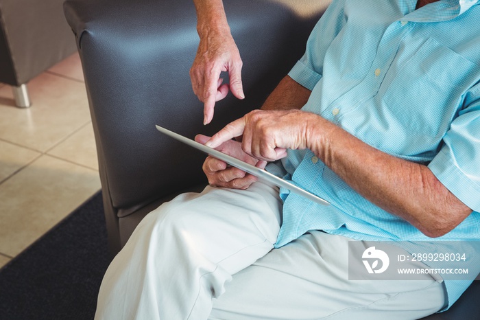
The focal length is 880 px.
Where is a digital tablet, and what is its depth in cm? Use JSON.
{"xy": [244, 166], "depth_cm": 109.8}
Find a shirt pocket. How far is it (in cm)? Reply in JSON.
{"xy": [428, 89], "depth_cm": 117.5}
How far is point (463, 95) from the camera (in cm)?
113.9
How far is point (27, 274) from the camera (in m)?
1.59
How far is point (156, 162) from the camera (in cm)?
136.3
